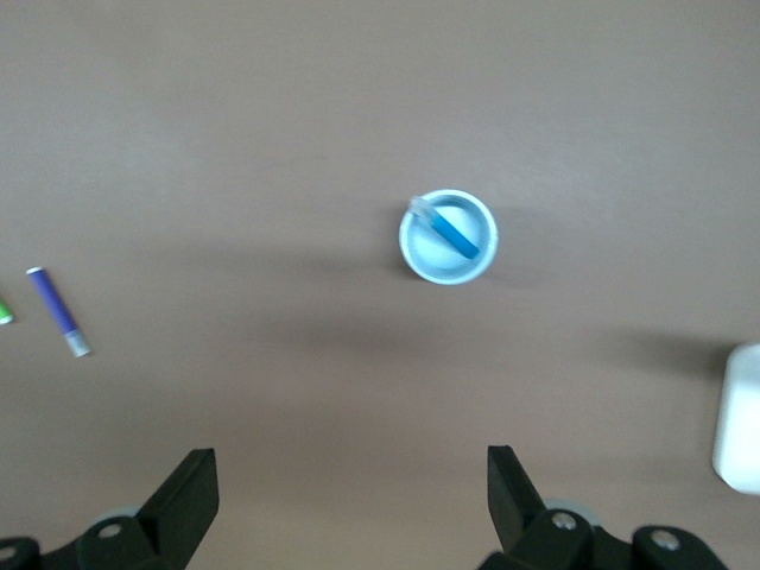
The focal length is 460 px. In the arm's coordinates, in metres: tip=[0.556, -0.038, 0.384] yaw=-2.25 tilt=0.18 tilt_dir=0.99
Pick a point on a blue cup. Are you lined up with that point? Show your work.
Blue cup: at (410, 244)
Going straight down, the gripper lands at: (429, 293)
Offset right in the picture ≈ -0.016 m
Offset up in the picture ≈ 0.061 m
Picture right, in the arm's axes = (cos(yaw), sin(yaw)) = (cos(-2.25), sin(-2.25)) = (-0.628, -0.778)
Picture up, in the arm's axes = (-sin(yaw), cos(yaw)) = (0.778, -0.628)
Move = offset right · picture right + offset up · picture up = -0.016 · (-0.628, -0.778) + 0.061 · (0.778, -0.628) = (0.058, -0.026) m
Goal = tip + move = (0.556, -0.038) + (0.058, -0.026) = (0.614, -0.064) m
Length of the move = √(0.058² + (-0.026)²) = 0.064 m
Lined up (within 0.02 m)? 0.064 ≥ 0.02, so no
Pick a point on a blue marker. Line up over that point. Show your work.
Blue marker: at (455, 232)
Going straight down, the gripper lands at: (429, 293)
Offset right in the picture ≈ 0.031 m
Offset up in the picture ≈ 0.073 m
Picture right, in the arm's axes = (cos(yaw), sin(yaw)) = (cos(-2.25), sin(-2.25)) = (-0.628, -0.778)
Picture up, in the arm's axes = (-sin(yaw), cos(yaw)) = (0.778, -0.628)
Move = offset right · picture right + offset up · picture up = 0.031 · (-0.628, -0.778) + 0.073 · (0.778, -0.628) = (0.037, -0.070) m
Goal = tip + move = (0.556, -0.038) + (0.037, -0.070) = (0.593, -0.108) m
Length of the move = √(0.037² + (-0.070)²) = 0.079 m
Lined up before moving (within 0.02 m)? 0.079 ≥ 0.02, so no
